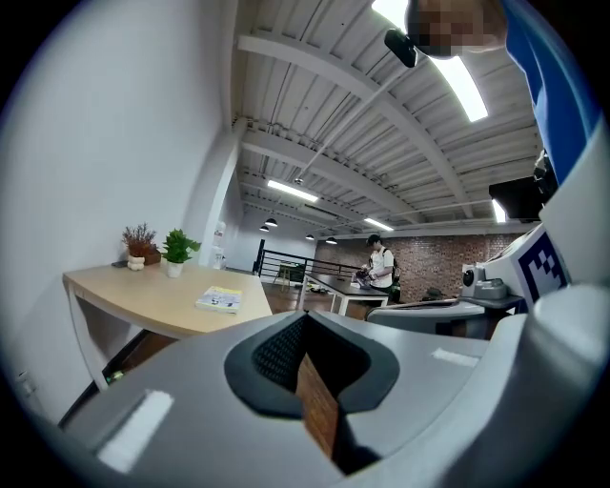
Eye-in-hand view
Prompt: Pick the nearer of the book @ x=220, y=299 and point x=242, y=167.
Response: The book @ x=220, y=299.

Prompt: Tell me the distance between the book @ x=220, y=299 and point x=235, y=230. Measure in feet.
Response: Approximately 16 ft.

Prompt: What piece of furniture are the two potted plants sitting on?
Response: The two potted plants are on the light wooden table at the left.

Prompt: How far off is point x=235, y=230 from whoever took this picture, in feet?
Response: That's 17 ft.

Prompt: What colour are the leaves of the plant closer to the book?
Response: Green

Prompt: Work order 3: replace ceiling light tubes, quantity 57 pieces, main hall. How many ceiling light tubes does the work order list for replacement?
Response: The work order lists 57 pieces.

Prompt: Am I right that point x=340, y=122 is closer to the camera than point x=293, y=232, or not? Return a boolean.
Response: True

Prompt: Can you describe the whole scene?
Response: This is a wide fisheye view of an indoor room with a pale ceiling with beams, bright strip lights and a brick wall at the back. On the left is a table holding plants and a book, and a person stands by another table farther back. Part of another person in blue is at the upper right, and dark gripper jaws are in the foreground.

